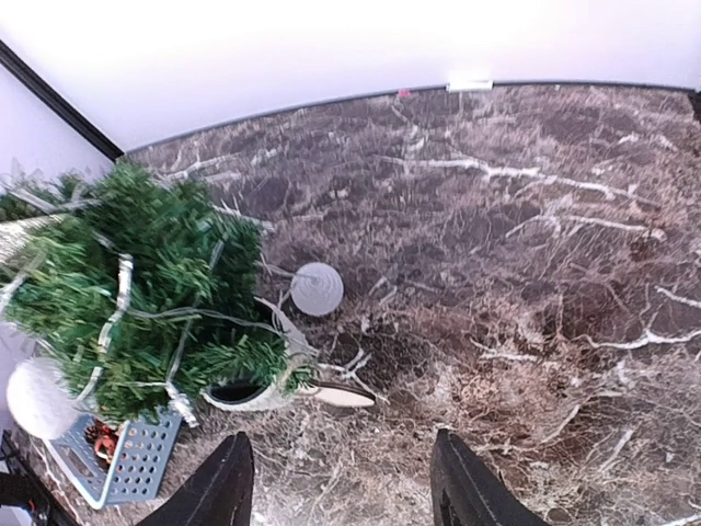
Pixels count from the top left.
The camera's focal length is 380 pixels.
Input: With the camera at the origin and axes x right, y up, z backward, what are the coordinates of the white disc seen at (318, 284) in cm?
Output: -2.0, -1.9, -33.8
